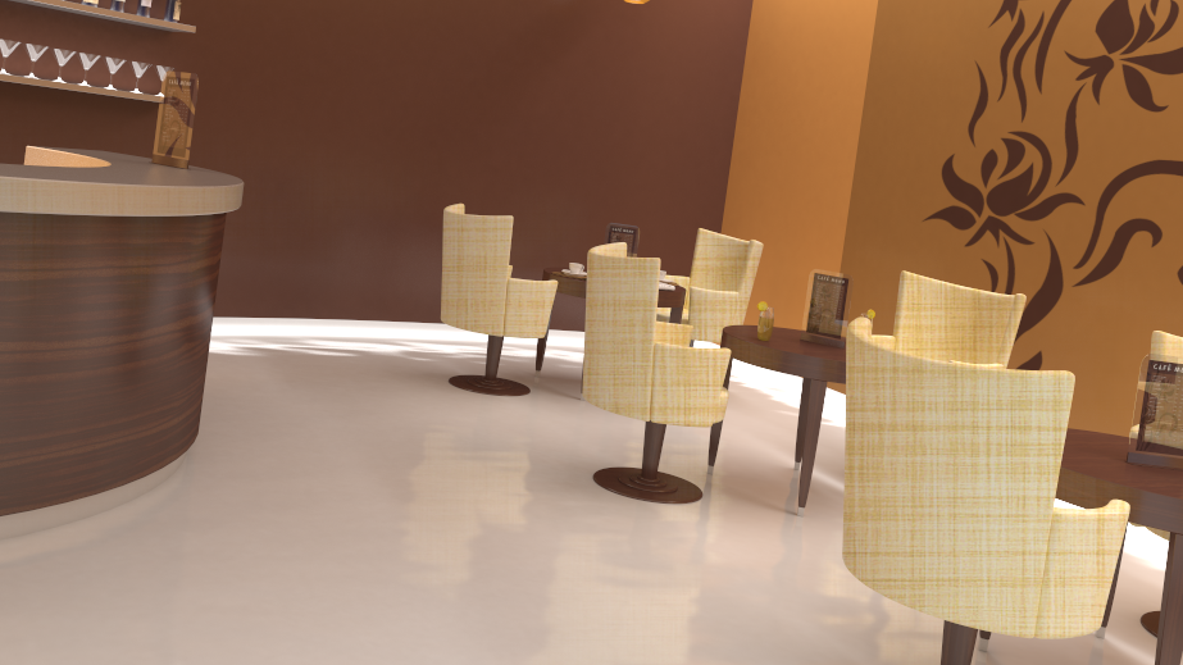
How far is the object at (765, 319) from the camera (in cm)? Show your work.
Endpoints: (766, 302), (765, 341)
Real size ~ 17.5 cm
Size in pixels = sqrt((766 - 765)**2 + (341 - 302)**2) = 39 px
Focal length ~ 1140 px
Distance from the camera = focal length * real size / size in pixels = 1140 * 17.5 / 39 = 511.5 cm
